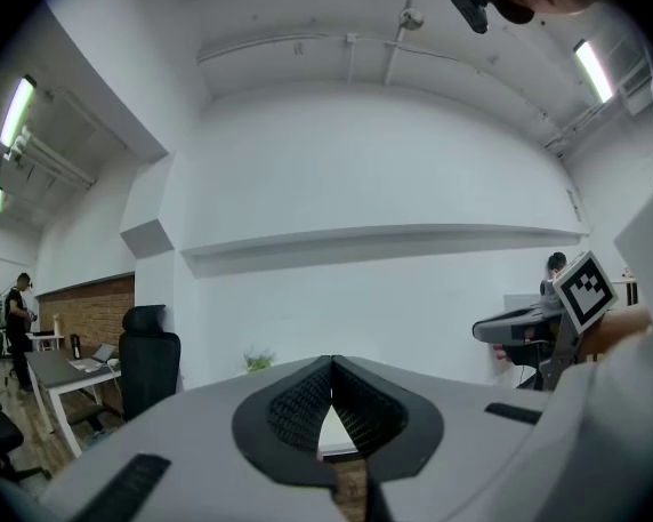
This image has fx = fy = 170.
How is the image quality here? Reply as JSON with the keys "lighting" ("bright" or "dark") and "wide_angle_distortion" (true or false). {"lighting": "bright", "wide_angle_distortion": true}
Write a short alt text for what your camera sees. A fisheye view of a white-walled room with a desk, a black office chair and people off to the sides, seen past a black gripper.
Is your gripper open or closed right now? Your gripper's two black fingers are spread apart at the near end with a gap between them, so it looks open.
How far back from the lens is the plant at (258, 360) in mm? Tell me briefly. The camera sees the plant at (258, 360) at a depth of 789 millimeters.
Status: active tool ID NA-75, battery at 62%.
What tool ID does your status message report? The status message reports tool ID NA-75.
